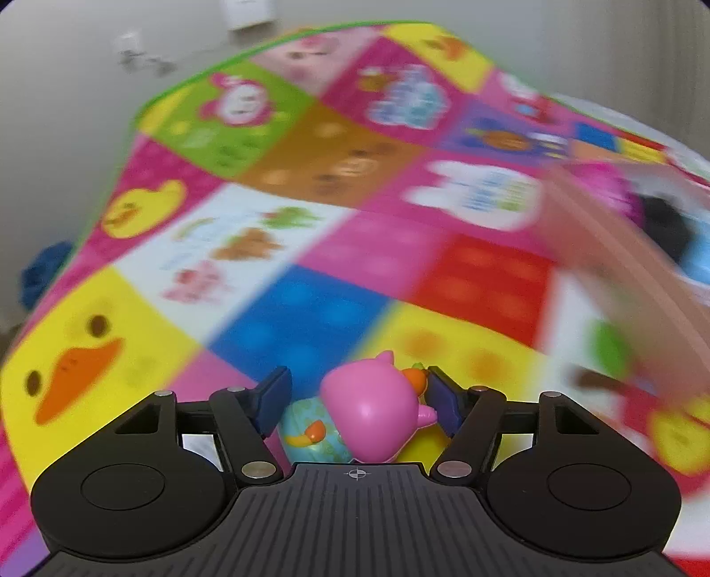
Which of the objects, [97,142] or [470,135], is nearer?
[470,135]

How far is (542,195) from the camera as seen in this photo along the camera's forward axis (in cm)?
22.9

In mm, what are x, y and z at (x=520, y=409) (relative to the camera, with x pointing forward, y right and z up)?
(88, 50, -36)

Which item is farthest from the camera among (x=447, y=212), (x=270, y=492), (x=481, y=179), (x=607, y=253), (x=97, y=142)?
(x=97, y=142)

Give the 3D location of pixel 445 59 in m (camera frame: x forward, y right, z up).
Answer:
(0.488, 0.165, 0.428)

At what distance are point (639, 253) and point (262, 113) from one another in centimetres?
49.9

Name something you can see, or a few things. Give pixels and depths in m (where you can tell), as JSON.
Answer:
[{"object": "pink box", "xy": [621, 262], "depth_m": 0.155}, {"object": "blue bag", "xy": [40, 275]}, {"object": "socket", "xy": [133, 49], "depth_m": 0.646}]

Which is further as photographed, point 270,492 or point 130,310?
point 130,310

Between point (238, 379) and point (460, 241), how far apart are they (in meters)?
0.196

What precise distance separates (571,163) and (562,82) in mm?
1225

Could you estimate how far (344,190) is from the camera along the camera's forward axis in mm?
361

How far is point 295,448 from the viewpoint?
0.368 feet

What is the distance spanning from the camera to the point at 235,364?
0.636 feet

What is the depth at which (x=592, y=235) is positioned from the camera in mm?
179

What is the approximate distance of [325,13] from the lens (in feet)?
2.410

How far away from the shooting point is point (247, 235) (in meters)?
0.313

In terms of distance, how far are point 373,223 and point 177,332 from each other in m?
0.191

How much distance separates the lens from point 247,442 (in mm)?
70
